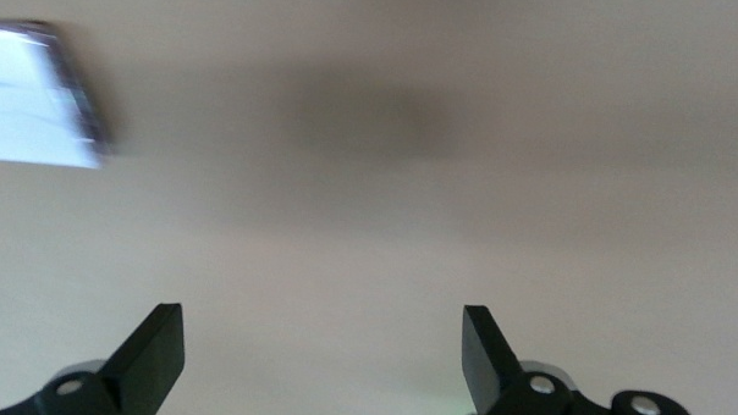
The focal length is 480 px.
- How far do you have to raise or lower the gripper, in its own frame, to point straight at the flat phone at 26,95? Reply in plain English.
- In gripper coordinates, the vertical correction needed to align with the flat phone at 26,95 is 76 mm up.
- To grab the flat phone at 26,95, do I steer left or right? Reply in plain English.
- Relative to the gripper, the flat phone at 26,95 is on the left.
